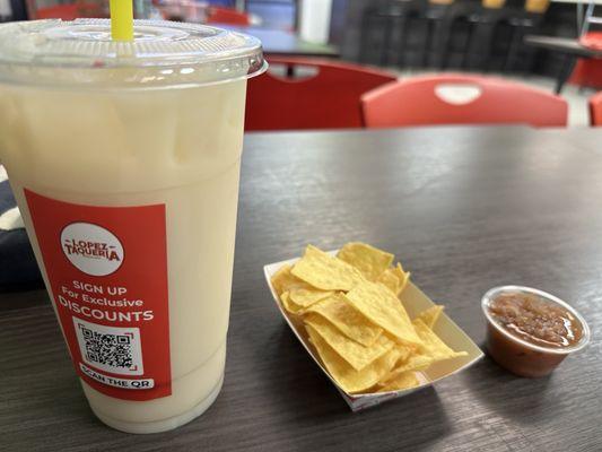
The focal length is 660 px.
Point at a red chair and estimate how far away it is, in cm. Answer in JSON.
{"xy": [472, 111], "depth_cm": 114.8}
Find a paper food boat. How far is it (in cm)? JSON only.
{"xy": [412, 307], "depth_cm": 46.3}
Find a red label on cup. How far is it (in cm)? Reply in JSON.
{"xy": [108, 293], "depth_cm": 32.2}
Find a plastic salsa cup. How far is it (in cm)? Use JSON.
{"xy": [523, 348], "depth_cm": 42.8}
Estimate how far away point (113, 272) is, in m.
0.32
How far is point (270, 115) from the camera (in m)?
1.29
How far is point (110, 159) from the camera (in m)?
0.30
